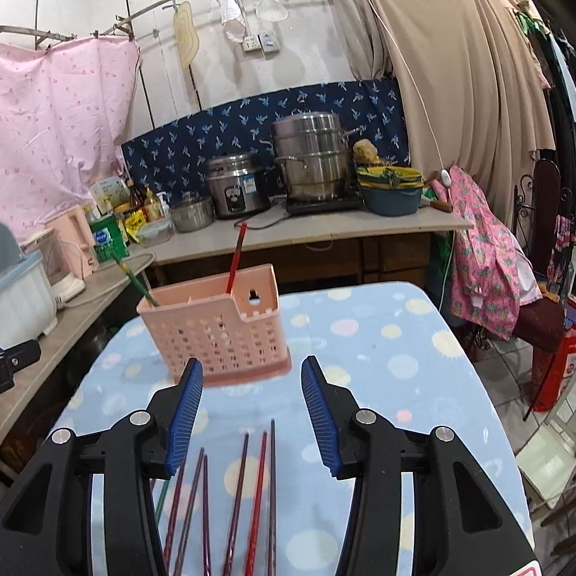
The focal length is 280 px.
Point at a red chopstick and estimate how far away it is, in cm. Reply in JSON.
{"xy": [243, 227], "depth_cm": 35.7}
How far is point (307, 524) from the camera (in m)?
0.197
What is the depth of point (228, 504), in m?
0.233
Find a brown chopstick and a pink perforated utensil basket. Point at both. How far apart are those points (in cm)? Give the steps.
Brown chopstick: pixel (241, 472), depth: about 26.4 cm
Pink perforated utensil basket: pixel (233, 332), depth: about 35.2 cm
Gap across the image: about 15.2 cm
Depth gap = 35.2 - 26.4 = 8.8 cm
Distance = sqrt(gap across the image^2 + depth gap^2) = sqrt(15.2^2 + 8.8^2) = 17.6 cm
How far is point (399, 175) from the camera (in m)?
0.699
